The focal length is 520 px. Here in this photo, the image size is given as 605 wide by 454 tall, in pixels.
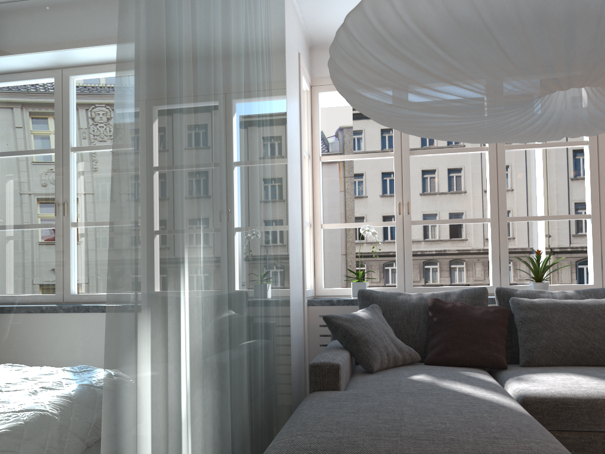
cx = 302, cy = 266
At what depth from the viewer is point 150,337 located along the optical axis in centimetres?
134

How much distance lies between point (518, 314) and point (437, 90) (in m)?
2.02

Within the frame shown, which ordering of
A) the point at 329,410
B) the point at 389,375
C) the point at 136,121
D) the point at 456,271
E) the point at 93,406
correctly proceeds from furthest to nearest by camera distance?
1. the point at 456,271
2. the point at 389,375
3. the point at 329,410
4. the point at 136,121
5. the point at 93,406

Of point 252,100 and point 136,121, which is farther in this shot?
point 252,100

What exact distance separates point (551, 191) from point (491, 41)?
5435cm

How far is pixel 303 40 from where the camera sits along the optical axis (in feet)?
12.7

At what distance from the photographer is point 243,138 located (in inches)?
87.7

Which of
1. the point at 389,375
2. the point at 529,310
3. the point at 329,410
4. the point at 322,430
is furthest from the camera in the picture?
the point at 529,310

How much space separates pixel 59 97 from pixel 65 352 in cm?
48

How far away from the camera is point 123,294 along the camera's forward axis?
1207mm

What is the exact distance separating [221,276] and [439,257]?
57.7 metres

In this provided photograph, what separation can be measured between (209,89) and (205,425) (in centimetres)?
114

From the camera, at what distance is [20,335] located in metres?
0.88

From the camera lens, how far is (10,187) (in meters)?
0.86

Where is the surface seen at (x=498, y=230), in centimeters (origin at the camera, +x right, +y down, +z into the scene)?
(144, -26, 384)

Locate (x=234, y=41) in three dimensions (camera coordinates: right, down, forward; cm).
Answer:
(-28, -91, 212)

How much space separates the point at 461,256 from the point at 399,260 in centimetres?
5497

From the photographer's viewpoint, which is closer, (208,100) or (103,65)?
(103,65)

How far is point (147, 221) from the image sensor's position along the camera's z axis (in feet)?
4.38

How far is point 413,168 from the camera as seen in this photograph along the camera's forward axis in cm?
5892

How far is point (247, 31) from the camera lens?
7.65ft

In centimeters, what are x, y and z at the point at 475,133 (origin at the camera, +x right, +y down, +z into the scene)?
(61, -47, 184)

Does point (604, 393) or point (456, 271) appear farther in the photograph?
point (456, 271)
